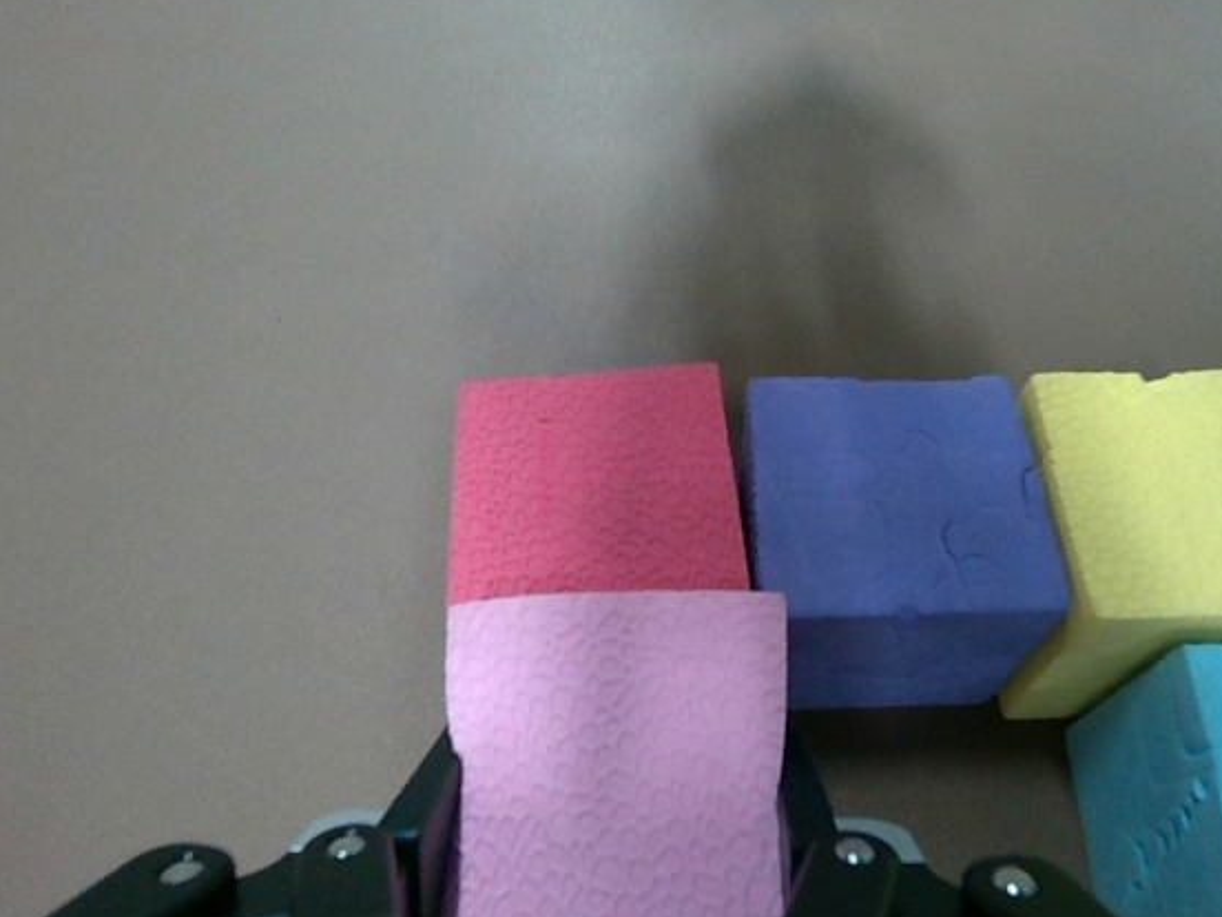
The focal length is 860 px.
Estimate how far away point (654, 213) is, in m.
0.312
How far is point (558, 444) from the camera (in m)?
0.187
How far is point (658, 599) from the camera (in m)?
0.147
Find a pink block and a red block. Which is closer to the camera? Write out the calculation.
Pink block: pixel (614, 787), depth ≈ 13.4 cm
Red block: pixel (592, 486), depth ≈ 18.0 cm
Depths: 13.4 < 18.0
Answer: pink block
